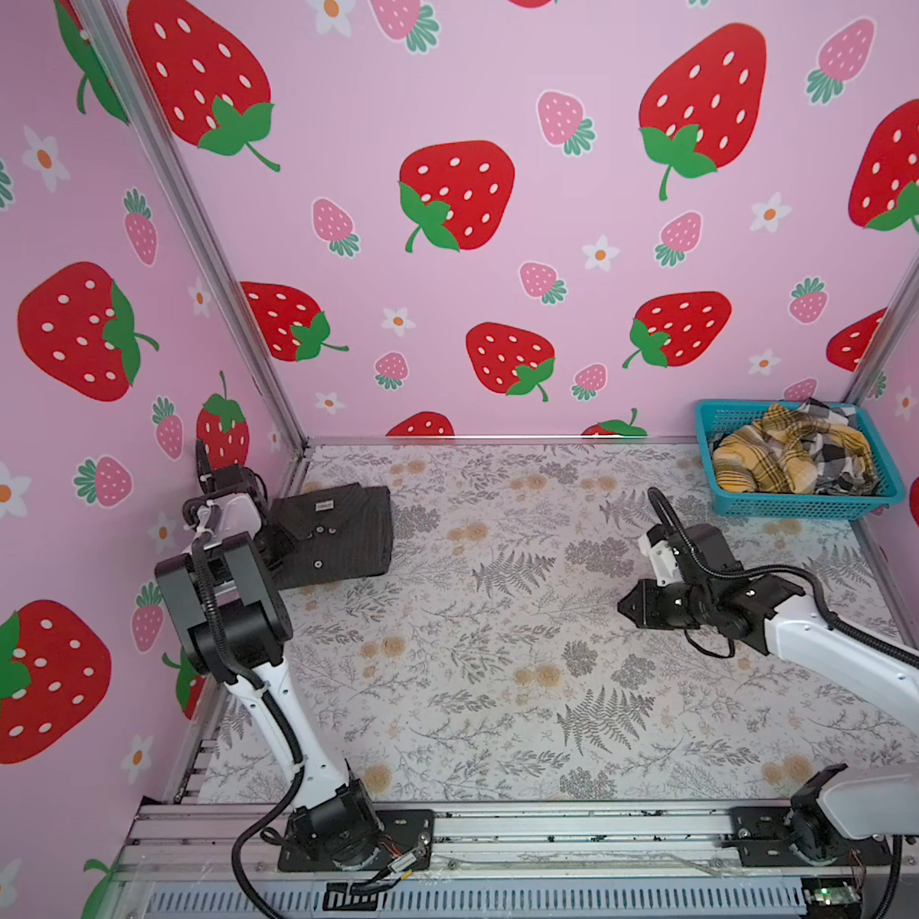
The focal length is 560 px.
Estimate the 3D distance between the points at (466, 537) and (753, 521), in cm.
56.2
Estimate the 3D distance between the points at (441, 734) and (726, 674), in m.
0.461
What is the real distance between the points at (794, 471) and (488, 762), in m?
0.743
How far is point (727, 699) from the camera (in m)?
0.877
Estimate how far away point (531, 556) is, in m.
1.047
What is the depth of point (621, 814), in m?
0.784
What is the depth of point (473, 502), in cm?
112.9
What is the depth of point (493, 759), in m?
0.823
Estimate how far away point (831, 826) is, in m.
0.639
